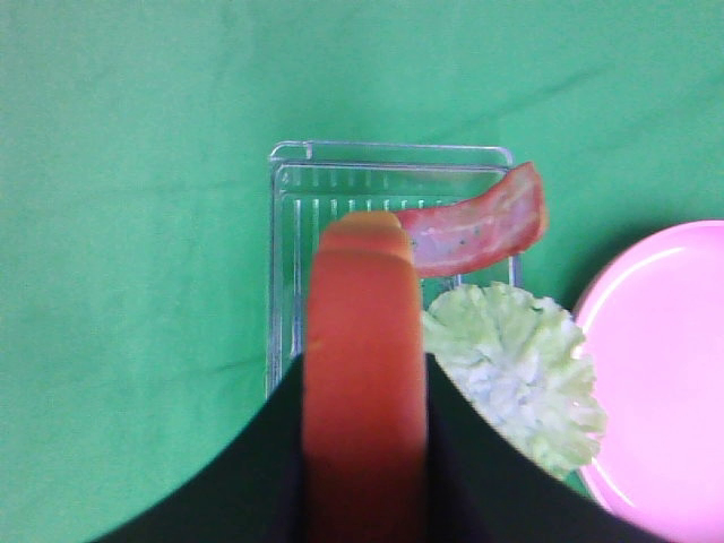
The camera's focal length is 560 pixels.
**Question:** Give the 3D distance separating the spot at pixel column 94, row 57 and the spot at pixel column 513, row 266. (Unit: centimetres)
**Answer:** ~26.0 cm

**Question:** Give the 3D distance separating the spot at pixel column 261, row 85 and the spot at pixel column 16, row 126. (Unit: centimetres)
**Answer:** ~13.4 cm

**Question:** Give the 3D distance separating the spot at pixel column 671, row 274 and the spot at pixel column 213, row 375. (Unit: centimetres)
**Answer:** ~28.9 cm

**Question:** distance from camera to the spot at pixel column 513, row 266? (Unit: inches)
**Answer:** ~11.9 in

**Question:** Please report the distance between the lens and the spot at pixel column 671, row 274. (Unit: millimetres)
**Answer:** ~358 mm

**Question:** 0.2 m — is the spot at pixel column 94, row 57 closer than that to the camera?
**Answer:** no

